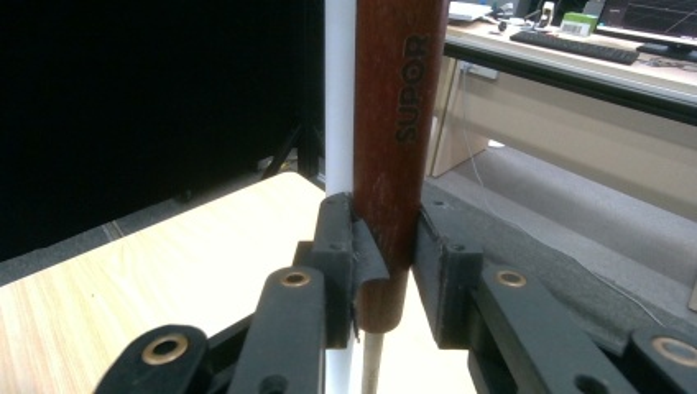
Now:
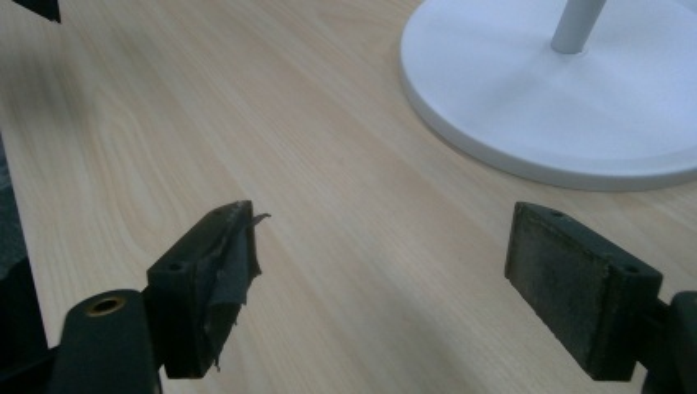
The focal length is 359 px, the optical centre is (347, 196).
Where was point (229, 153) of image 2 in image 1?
out of view
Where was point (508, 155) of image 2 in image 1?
out of view
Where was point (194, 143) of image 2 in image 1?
out of view
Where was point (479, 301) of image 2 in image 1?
out of view
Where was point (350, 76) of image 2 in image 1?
out of view
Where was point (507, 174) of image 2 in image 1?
out of view
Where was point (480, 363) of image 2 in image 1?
out of view
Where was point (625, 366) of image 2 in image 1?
on the gripper
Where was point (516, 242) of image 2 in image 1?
on the gripper
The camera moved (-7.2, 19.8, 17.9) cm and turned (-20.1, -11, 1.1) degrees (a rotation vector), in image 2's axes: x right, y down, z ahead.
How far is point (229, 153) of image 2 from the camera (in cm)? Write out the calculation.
In image 1: out of view, so can't triangulate
Estimated depth ≈ 21.4 cm
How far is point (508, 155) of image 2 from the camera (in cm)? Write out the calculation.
In image 1: out of view, so can't triangulate
Estimated depth ≈ 18.0 cm
